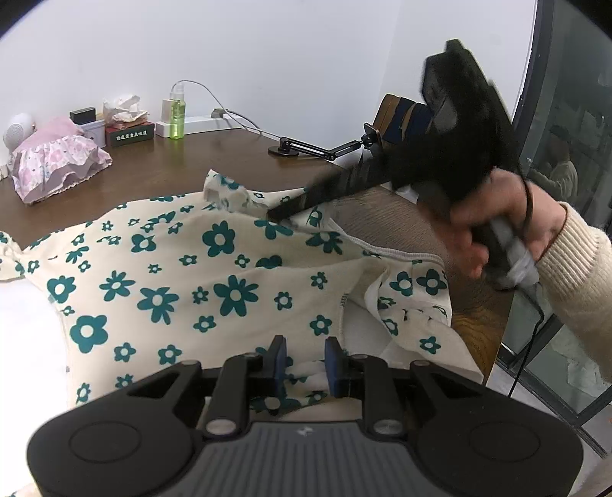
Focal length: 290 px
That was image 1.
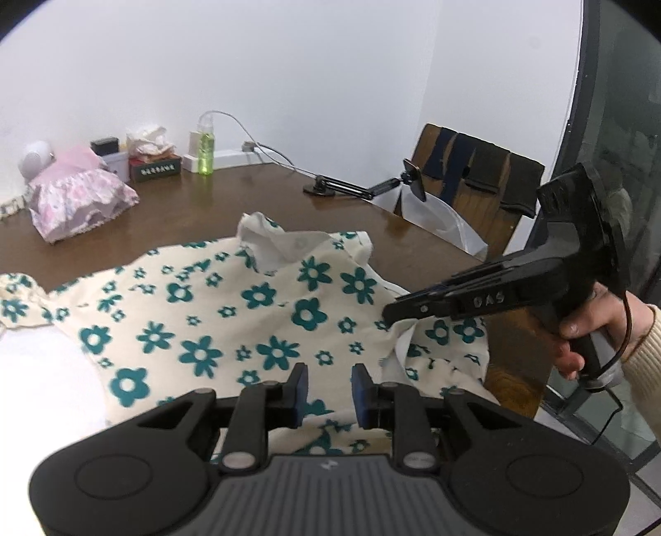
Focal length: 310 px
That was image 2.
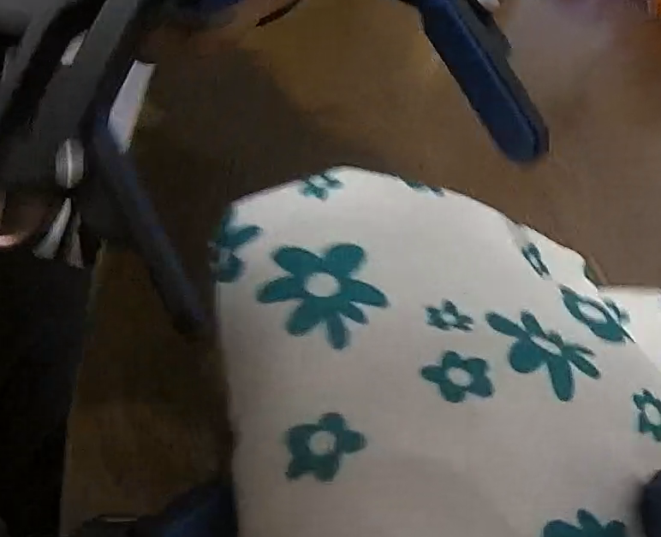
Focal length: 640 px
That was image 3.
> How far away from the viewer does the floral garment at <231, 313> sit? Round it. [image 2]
23 cm
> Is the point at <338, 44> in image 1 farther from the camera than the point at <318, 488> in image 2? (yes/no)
yes
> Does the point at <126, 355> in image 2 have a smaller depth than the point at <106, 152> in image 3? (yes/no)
no
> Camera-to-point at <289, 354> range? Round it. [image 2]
22 cm
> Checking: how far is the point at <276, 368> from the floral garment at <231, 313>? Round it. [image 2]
6 cm
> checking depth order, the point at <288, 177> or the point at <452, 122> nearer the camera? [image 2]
the point at <288, 177>
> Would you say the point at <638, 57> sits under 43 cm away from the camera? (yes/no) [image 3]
no
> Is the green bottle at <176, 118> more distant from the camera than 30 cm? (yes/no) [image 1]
yes
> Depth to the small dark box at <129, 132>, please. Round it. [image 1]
46 cm
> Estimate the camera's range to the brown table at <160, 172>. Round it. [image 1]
37 cm
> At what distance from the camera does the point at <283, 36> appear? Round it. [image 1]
62 cm
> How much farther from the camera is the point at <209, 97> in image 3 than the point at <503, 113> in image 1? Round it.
20 cm
